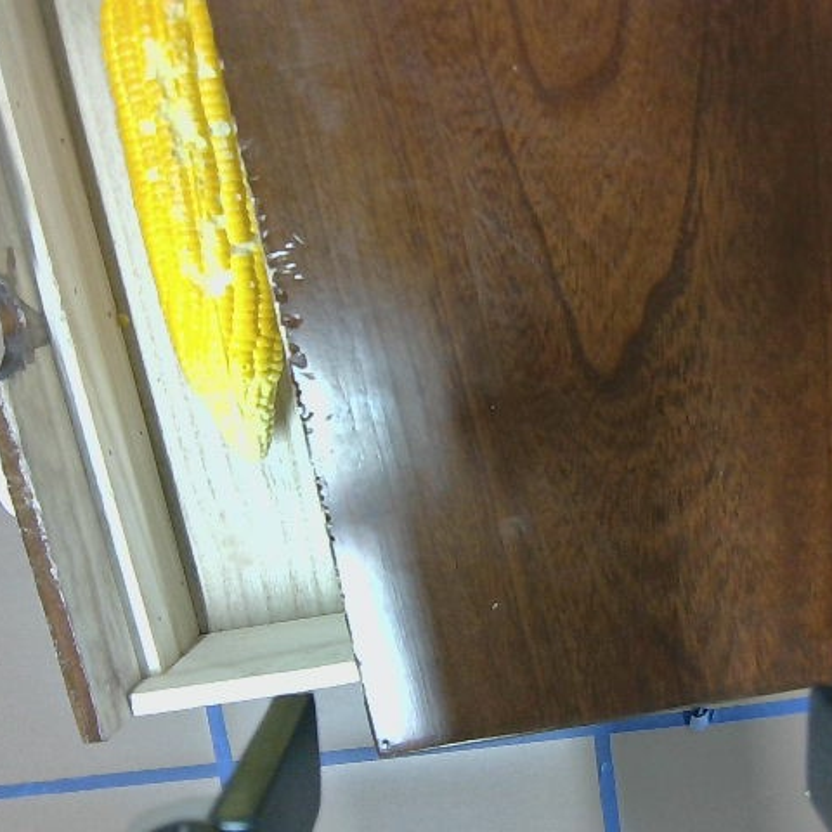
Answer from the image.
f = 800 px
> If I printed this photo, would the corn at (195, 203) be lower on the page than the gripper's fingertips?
No
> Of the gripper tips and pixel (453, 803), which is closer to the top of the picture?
The gripper tips
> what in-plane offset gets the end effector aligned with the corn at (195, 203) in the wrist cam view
Left: 12.0 centimeters / up: 11.9 centimeters
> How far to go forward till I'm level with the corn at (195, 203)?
13.9 centimeters
